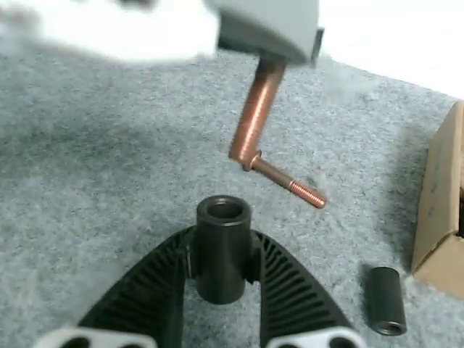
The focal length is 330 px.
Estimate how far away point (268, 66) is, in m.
0.105
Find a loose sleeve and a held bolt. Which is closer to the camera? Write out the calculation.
Loose sleeve: pixel (384, 299), depth ≈ 18.4 cm
Held bolt: pixel (254, 109), depth ≈ 10.5 cm
Comparison: 10.5 < 18.4
Closer: held bolt
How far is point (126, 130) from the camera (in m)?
0.289
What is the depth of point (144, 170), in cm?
25.6
